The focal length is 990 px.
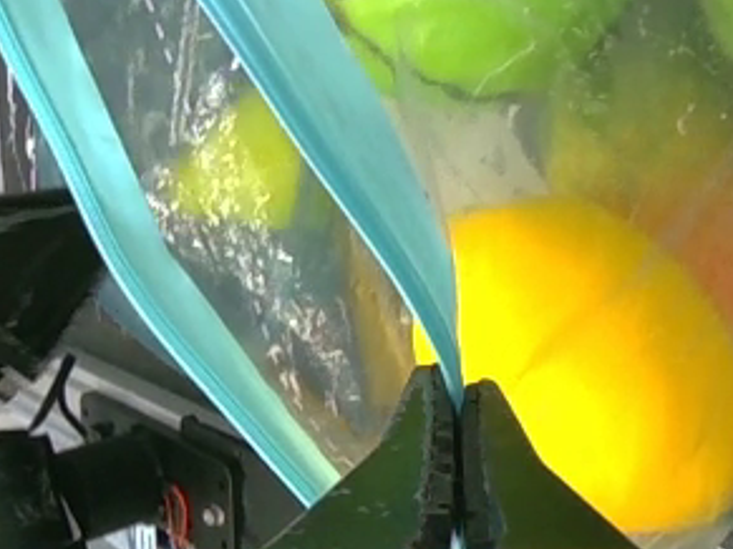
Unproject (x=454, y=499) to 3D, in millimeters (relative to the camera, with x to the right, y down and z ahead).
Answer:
(9, 23, 99)

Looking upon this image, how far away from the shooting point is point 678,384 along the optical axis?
19.6 cm

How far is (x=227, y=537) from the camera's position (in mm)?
625

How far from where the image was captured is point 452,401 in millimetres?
130

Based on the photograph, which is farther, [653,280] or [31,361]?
[31,361]

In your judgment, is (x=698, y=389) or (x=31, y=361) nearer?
(x=698, y=389)

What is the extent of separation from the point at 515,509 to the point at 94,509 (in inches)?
23.25

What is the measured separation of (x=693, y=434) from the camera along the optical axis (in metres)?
0.20

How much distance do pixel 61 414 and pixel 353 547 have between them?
74.2 centimetres

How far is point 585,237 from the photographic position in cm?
20.6

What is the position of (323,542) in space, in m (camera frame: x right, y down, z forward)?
(-0.003, 0.023, 0.085)

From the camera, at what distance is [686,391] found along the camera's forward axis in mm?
196

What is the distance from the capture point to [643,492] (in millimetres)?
196

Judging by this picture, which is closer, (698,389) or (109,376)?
(698,389)

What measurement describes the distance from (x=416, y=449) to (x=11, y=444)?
566 millimetres

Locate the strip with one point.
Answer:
[406,222]

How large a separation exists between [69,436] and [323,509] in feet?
2.39

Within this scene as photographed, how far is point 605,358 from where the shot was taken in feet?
0.64
